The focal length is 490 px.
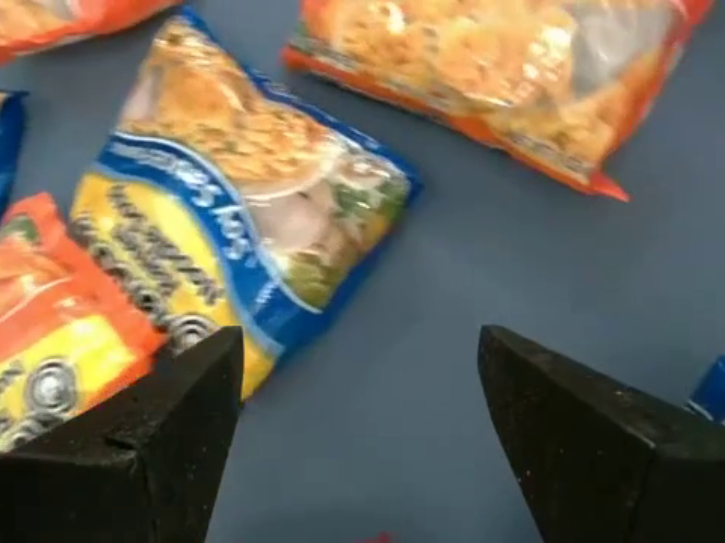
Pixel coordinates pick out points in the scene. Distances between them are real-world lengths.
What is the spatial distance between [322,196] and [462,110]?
0.052 metres

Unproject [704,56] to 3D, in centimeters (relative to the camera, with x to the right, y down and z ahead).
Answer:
(10.7, -6.8, 16.0)

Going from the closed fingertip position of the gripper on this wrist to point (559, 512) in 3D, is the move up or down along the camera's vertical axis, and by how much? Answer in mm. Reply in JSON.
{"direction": "down", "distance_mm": 22}

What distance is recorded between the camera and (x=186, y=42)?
0.598ft

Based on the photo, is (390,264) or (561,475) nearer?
(561,475)

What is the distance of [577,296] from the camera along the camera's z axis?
0.163 metres

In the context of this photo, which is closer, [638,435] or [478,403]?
[638,435]

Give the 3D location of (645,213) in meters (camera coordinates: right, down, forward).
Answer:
(0.089, -0.018, 0.160)

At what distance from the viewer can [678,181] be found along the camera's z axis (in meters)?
0.159

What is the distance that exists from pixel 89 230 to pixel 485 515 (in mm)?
179

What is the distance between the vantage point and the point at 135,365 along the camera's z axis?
0.171 metres

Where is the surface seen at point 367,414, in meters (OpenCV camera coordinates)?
(0.002, 0.052, 0.179)

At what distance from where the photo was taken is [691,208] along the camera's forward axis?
157 mm

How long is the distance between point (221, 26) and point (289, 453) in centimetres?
18.8

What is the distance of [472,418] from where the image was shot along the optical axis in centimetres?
16.9

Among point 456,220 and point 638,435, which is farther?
point 456,220

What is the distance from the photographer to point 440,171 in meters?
0.181

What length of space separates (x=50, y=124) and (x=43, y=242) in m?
0.079

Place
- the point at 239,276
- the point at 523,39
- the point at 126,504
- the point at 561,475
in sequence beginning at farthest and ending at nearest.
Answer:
the point at 239,276, the point at 523,39, the point at 561,475, the point at 126,504

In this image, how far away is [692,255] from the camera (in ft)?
0.510

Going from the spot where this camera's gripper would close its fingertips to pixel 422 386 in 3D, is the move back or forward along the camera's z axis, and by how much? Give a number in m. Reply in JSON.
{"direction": "forward", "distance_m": 0.065}

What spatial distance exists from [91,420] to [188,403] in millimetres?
13

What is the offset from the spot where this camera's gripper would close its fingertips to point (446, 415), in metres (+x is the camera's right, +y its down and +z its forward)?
(0.026, 0.032, 0.062)

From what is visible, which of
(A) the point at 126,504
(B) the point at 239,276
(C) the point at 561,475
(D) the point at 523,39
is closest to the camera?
(A) the point at 126,504

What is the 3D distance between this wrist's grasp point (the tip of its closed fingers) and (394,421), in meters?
0.076

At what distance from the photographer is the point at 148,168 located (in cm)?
17.8

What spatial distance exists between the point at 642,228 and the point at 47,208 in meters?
0.240
